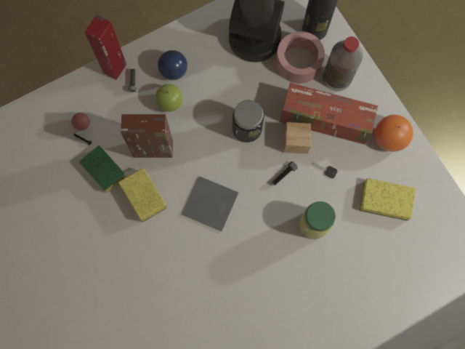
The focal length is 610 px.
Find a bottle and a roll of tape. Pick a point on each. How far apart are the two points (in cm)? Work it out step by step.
Bottle: pixel (342, 64), depth ≈ 126.5 cm
Roll of tape: pixel (306, 43), depth ≈ 138.7 cm
Difference across the image ≈ 9.1 cm
Depth difference = 138.7 - 126.5 = 12.2 cm
Distance = sqrt(difference across the image^2 + depth difference^2) = sqrt(9.1^2 + 12.2^2) = 15.2 cm
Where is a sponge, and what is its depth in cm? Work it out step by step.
Location: (387, 199)
Opposite edges: (362, 194), (413, 204)
Size in pixels = sqrt((413 - 362)^2 + (204 - 194)^2) = 52 px
True size ≈ 10.8 cm
Distance = focal length * true size / size in pixels = 610 * 10.8 / 52 = 126.7 cm
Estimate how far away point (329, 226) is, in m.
1.200
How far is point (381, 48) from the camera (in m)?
2.443
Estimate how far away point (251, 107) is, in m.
1.266
